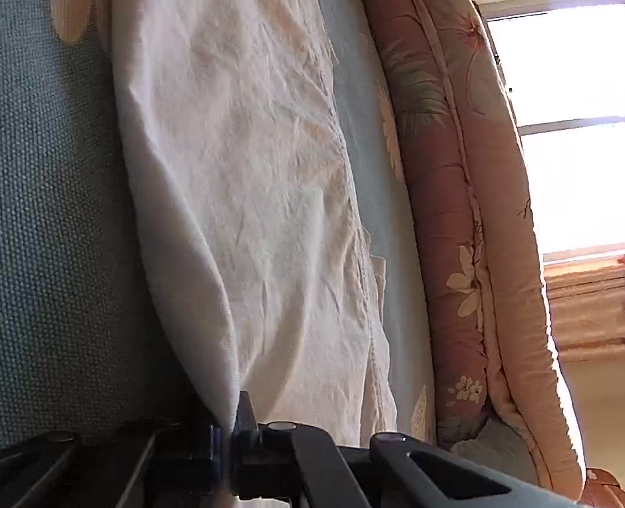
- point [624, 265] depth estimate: 187.6 centimeters
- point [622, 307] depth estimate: 188.7 centimeters
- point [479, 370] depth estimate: 80.8 centimeters
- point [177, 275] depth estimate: 11.4 centimeters
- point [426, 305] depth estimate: 76.7 centimeters
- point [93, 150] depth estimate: 11.7 centimeters
